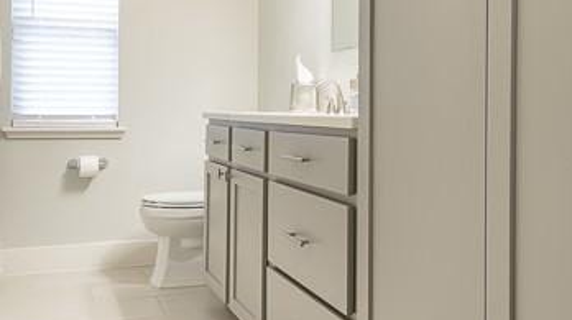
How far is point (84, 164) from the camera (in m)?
3.78
